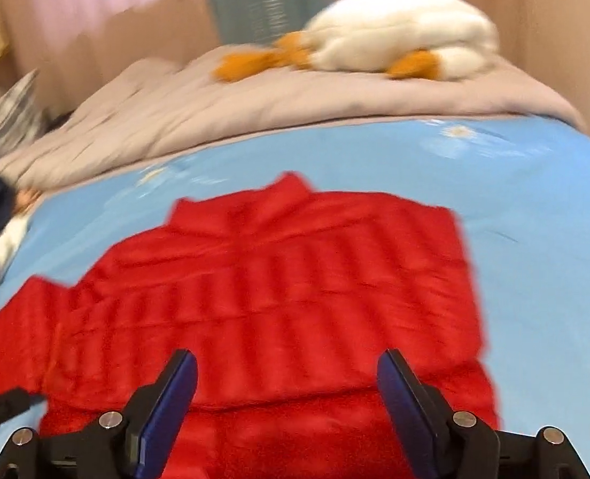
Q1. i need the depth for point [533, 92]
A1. Roughly 564 millimetres from the viewpoint.

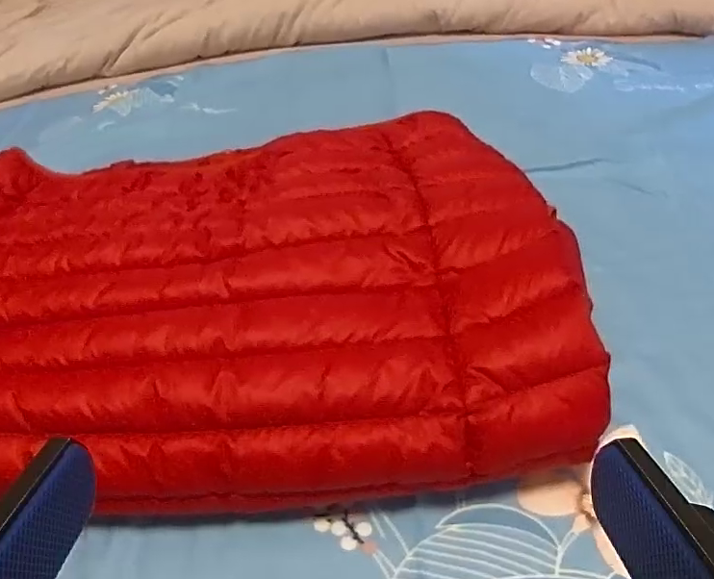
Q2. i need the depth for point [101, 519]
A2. Roughly 281 millimetres from the viewpoint.

